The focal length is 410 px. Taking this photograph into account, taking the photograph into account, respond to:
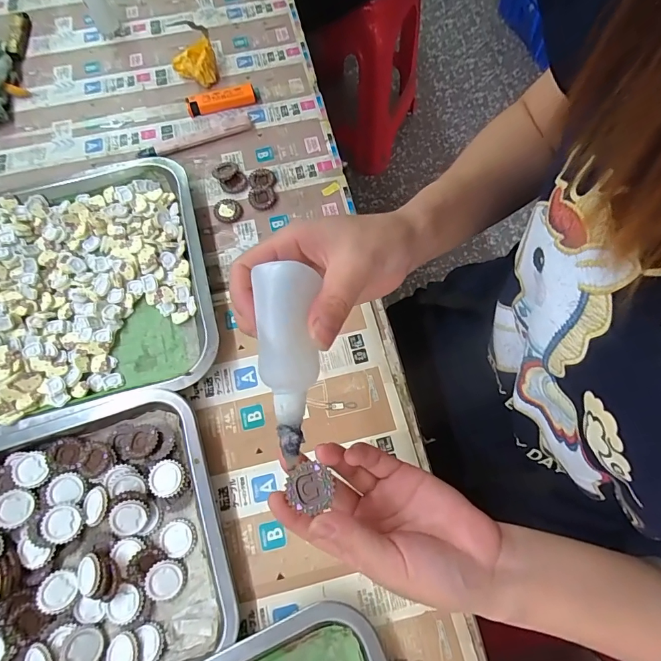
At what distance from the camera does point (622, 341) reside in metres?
0.173

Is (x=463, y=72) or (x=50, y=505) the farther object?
(x=463, y=72)

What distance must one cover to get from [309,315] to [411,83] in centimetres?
139.2

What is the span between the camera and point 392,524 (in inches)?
9.95

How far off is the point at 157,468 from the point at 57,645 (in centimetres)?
13.2

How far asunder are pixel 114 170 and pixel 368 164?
1.025m

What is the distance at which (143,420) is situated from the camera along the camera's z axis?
0.354 metres

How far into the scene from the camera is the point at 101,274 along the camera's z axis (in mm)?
406

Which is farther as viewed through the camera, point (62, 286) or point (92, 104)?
point (92, 104)

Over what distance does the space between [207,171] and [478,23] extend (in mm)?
1702

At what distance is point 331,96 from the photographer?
1.589m

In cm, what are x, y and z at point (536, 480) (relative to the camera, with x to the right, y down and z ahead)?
(16.3, 11.9, 32.7)

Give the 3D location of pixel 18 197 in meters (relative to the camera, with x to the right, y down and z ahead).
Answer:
(-0.324, -0.138, 0.428)

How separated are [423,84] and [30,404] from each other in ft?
5.311

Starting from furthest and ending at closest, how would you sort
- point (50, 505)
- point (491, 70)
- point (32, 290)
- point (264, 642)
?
point (491, 70) → point (32, 290) → point (50, 505) → point (264, 642)

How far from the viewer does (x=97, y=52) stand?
0.531 m

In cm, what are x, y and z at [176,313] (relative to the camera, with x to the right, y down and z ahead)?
(-14.6, -1.6, 39.2)

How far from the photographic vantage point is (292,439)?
0.202 meters

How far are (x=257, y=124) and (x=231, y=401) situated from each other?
0.327 meters

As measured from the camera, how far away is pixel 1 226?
1.348 ft

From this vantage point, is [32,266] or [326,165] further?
[326,165]

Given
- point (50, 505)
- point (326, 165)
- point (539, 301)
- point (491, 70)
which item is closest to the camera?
point (539, 301)

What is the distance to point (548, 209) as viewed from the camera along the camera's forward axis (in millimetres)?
206
